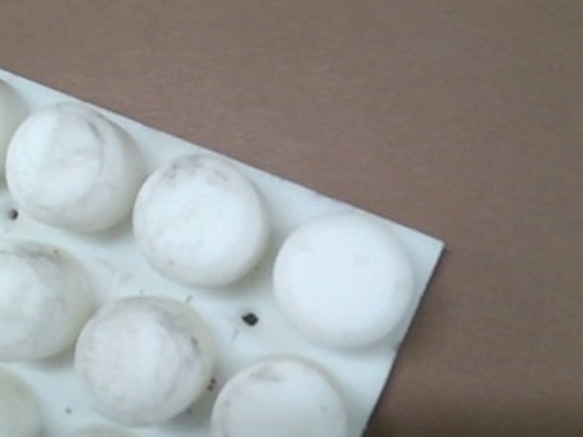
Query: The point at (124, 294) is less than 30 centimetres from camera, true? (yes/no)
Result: Yes.
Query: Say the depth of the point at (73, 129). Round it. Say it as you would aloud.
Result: Fifteen centimetres.
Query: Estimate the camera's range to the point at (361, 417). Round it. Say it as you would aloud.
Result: Fifteen centimetres.
